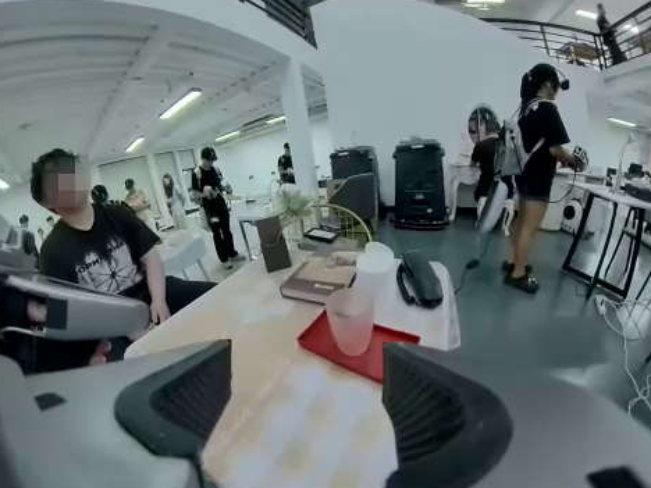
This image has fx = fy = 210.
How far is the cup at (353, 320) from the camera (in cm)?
32.4
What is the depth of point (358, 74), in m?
2.62
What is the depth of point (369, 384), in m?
0.27
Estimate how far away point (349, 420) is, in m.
0.22
